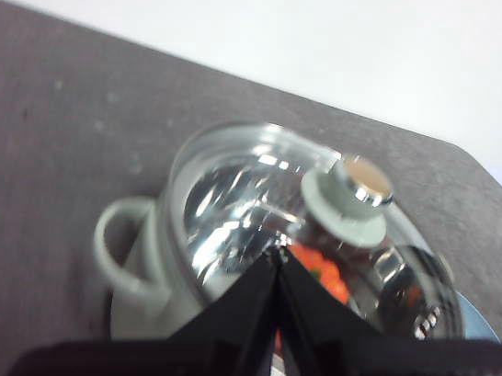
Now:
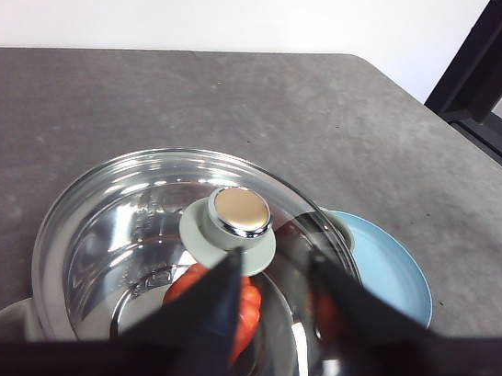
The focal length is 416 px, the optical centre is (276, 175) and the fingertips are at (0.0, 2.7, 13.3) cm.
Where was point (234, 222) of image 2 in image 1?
[359, 181]
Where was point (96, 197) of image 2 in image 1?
[228, 152]
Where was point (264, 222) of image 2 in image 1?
[383, 196]
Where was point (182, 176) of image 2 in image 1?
[302, 165]
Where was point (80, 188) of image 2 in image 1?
[217, 133]
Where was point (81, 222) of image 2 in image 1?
[212, 163]
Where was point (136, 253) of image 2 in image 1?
[240, 229]
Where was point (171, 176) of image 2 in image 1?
[293, 162]
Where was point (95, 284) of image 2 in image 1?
[202, 232]
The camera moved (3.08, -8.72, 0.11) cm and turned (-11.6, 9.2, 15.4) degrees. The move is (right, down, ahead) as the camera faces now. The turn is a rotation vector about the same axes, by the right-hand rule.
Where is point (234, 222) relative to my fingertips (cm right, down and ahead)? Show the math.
In image 1: (359, 181)
Lens distortion: small
Without the rotation = (359, 181) rotated by (11.6, -9.2, -15.4) degrees = (280, 84)
Disparity in y = 84 - 222 = -138 px
Pixels from centre = 84 - 175 = -91 px
Depth = (focal length * move down - pixels from centre * move ahead) / disparity = (416 * (-8.72) - (-91) * 0.11) / (-138) = (-3627.52 - (-10.01)) / (-138) = -3617.51 / (-138) = 26.2 cm
Right of the camera = (x - centre x) * depth / focal length = (234 - 276) * 26.2 / 416 = -2.6 cm
Down from the camera = (y - centre y) * depth / focal length = (222 - 175) * 26.2 / 416 = 3.0 cm
Offset = (right, down, depth) - fingertips = (-2.6, 3.0, 26.2) - (0.0, 2.7, 13.3) = (-2.6, 0.3, 12.9) cm
Would the fingertips close on that exact spot? no
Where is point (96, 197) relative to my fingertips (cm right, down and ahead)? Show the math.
In image 1: (228, 152)
Lens distortion: small
Without the rotation = (228, 152) rotated by (11.6, -9.2, -15.4) degrees = (140, 88)
Disparity in y = 88 - 197 = -109 px
Pixels from centre = 88 - 175 = -87 px
Depth = (focal length * move down - pixels from centre * move ahead) / disparity = (416 * (-8.72) - (-87) * 0.11) / (-109) = (-3627.52 - (-9.57)) / (-109) = -3617.95 / (-109) = 33.2 cm
Right of the camera: about -14.2 cm
Down from the camera: about 1.7 cm
Offset = (right, down, depth) - fingertips = (-14.2, 1.7, 33.2) - (0.0, 2.7, 13.3) = (-14.2, -1.0, 19.9) cm
Would the fingertips close on that exact spot? no
